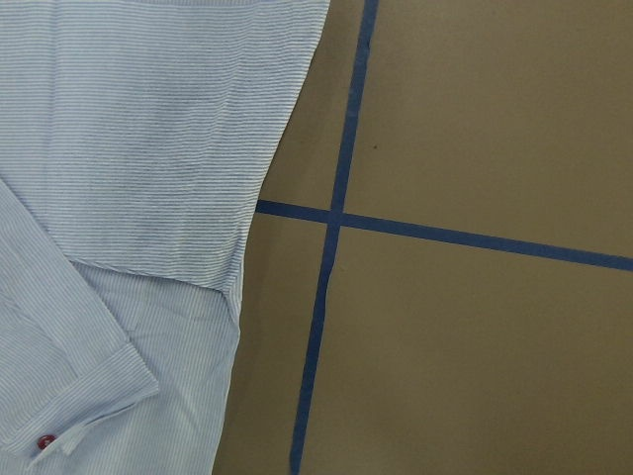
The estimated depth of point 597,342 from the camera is 35.4 centimetres.
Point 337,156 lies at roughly 34.1 centimetres from the camera.
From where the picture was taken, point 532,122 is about 34.1 centimetres away.
